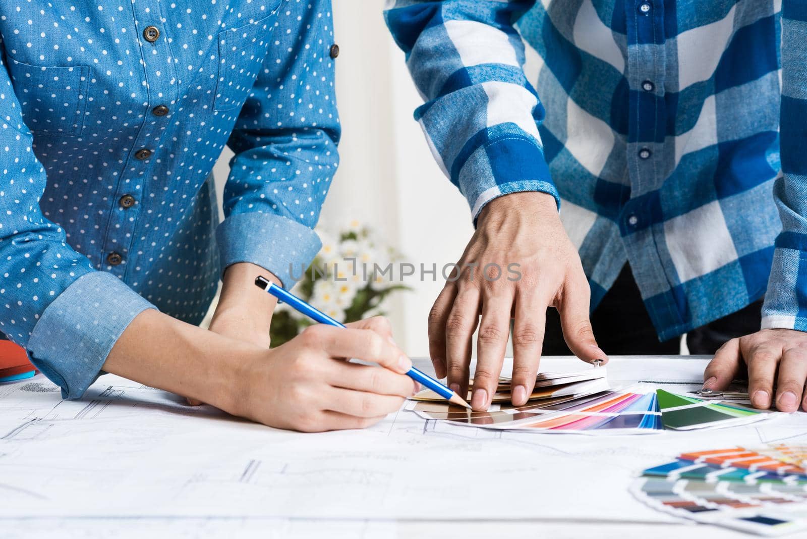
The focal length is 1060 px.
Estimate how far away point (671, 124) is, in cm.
100.1
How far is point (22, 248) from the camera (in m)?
0.736
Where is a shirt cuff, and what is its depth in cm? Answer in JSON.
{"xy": [82, 331], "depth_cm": 73.6}
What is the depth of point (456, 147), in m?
0.927
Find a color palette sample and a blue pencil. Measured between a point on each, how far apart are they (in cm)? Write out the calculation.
Color palette sample: at (590, 409), depth ≈ 73.1 cm
Blue pencil: at (333, 322), depth ≈ 72.8 cm
Offset in the image plane ≈ 18.7 cm
Depth offset = 73.1 − 72.8 = 0.3 cm
Straight-line distance = √(offset in the image plane² + depth offset²) = √(18.7² + 0.3²) = 18.7 cm
